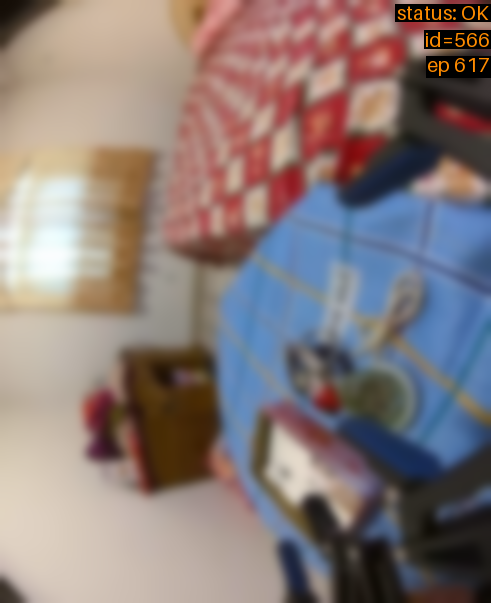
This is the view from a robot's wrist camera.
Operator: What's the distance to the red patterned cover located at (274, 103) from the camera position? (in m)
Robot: 0.375
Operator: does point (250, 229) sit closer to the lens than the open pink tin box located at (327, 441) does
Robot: No.
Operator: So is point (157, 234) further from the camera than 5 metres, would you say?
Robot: No.
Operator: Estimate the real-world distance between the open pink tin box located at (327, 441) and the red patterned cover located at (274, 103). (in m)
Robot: 0.569
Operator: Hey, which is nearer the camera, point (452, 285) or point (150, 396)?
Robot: point (452, 285)
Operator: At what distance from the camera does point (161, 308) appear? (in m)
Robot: 2.246
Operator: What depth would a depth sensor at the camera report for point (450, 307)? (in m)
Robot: 0.140
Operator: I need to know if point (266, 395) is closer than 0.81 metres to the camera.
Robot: Yes.
